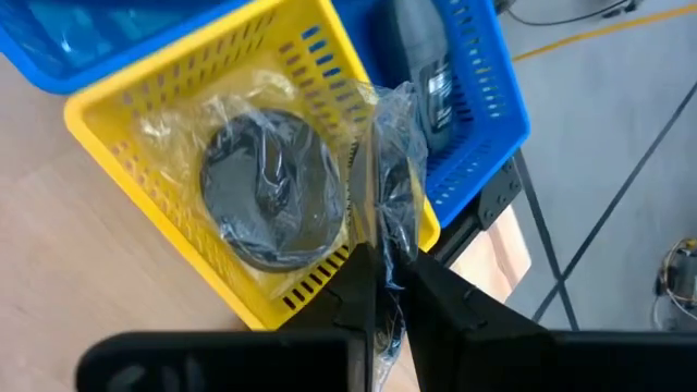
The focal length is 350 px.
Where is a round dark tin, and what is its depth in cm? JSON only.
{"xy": [267, 196], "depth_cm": 19.4}
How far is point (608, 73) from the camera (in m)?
2.116
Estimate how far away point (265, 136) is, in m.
0.187
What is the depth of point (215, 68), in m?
0.170
